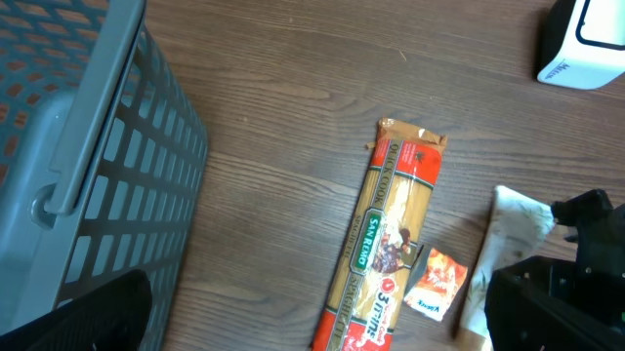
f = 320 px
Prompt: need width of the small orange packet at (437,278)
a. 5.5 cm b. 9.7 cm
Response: a

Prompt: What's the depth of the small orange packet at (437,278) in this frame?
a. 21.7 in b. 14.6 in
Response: b

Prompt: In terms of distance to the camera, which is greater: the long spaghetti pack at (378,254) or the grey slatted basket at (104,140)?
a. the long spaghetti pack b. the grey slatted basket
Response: a

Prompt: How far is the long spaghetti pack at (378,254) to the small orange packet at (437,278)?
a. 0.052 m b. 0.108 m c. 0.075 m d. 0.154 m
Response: c

